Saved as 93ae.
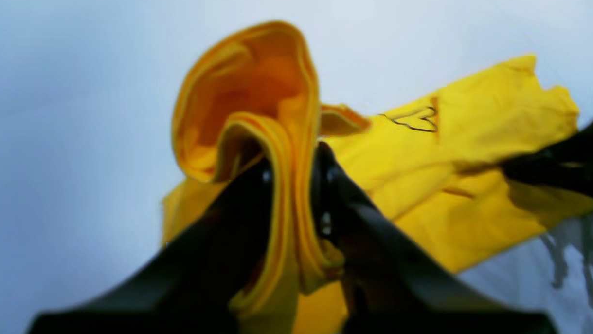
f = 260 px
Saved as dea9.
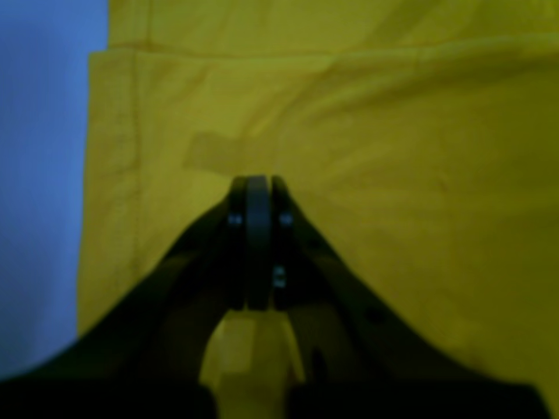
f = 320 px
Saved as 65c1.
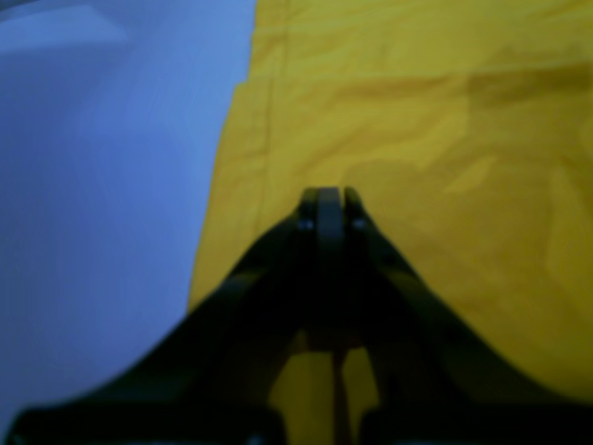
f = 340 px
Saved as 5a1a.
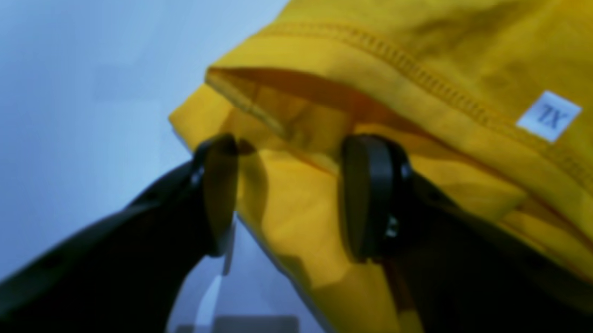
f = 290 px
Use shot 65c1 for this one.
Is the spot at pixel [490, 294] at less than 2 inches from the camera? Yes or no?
no
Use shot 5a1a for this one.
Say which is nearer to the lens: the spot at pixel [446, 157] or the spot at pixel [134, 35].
spot at pixel [446, 157]
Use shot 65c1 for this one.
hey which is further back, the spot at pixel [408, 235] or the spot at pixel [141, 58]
spot at pixel [141, 58]
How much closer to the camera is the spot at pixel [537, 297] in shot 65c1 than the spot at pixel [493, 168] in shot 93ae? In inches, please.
6.7
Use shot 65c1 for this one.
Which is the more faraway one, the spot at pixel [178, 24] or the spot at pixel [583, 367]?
spot at pixel [178, 24]
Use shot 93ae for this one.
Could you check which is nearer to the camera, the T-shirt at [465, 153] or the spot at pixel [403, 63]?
T-shirt at [465, 153]
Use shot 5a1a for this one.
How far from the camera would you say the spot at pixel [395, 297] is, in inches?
4.1
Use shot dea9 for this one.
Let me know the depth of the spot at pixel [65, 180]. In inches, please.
5.7
